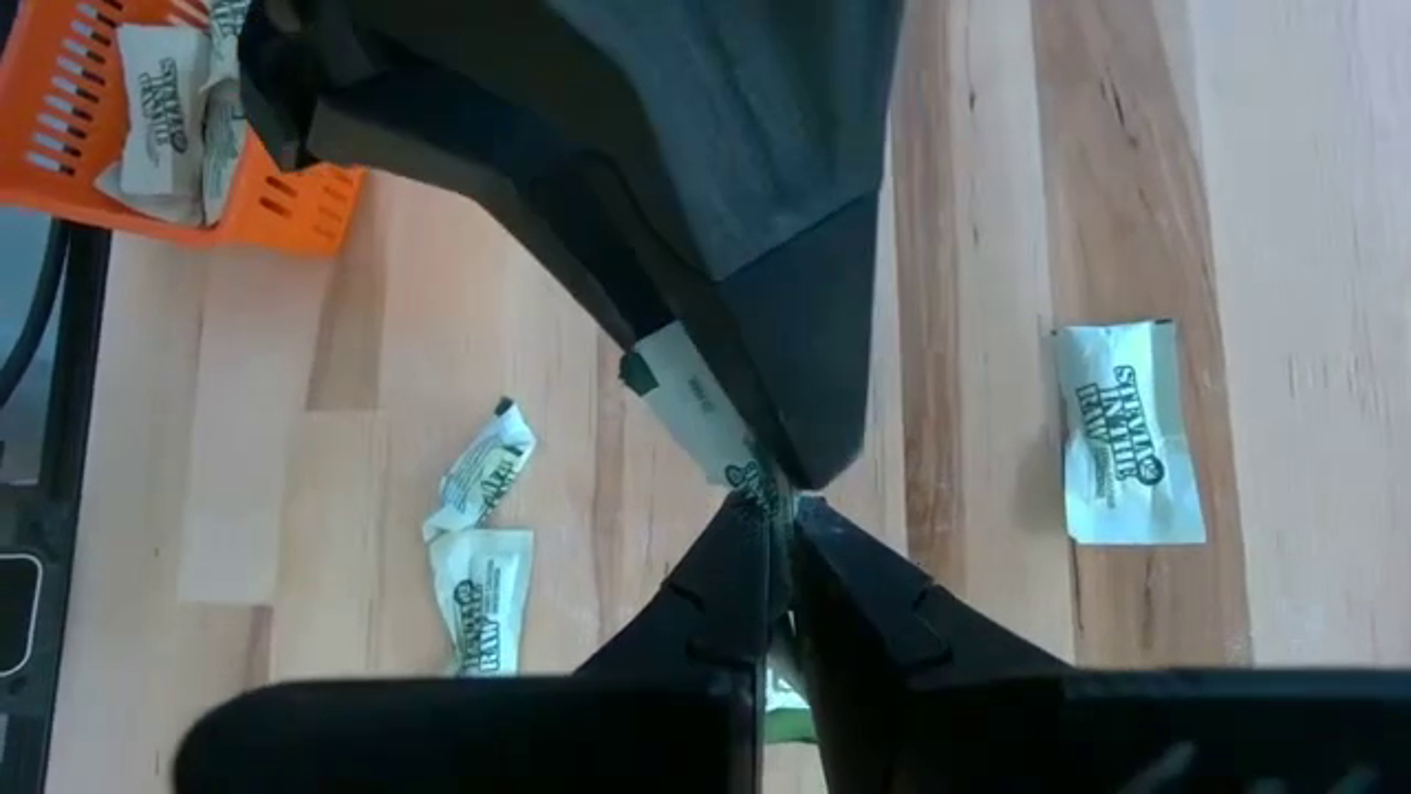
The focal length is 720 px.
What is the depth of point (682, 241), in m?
0.078
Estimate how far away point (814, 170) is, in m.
0.081
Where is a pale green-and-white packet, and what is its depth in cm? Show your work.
Location: (1129, 470)
Edges: (1120, 325), (1137, 543)
Span in pixels = √((1137 - 1120)² + (543 - 325)²) = 219 px
Physical span ≈ 6.1 cm
Distance = focal length · physical span / span in pixels = 720 · 6.1 / 219 = 20.1 cm
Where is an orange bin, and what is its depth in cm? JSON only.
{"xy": [60, 69], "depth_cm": 24.9}
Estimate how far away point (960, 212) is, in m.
0.219
